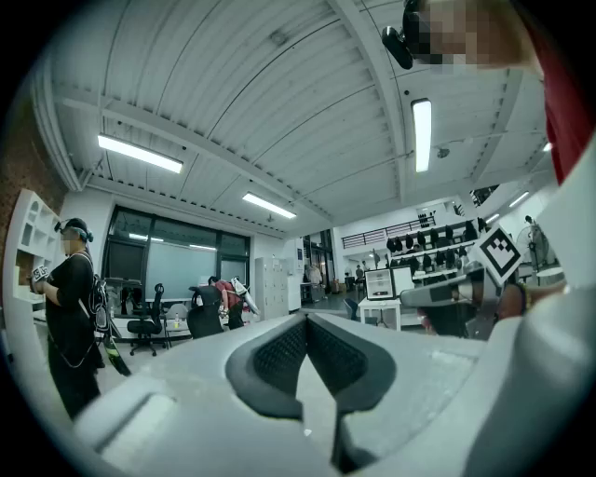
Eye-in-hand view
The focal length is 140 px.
Let me know the depth of point <312, 207>.
Approximately 3.11 m.
In this picture, how far from the camera is point <290, 197>?
Approximately 2.53 m.
Point <311, 282> closer than point <192, 278>?
Nope.
How far is point <288, 275> from where the picture was taken?
Approximately 4.26 m.
How long would a straight line from point <331, 222> to point <288, 275> be?
Approximately 2.05 m.
Please verify whether the lens is less than 6 m from point <223, 218>.
Yep.
Depth estimate for point <331, 222>, please.
Approximately 3.81 m.
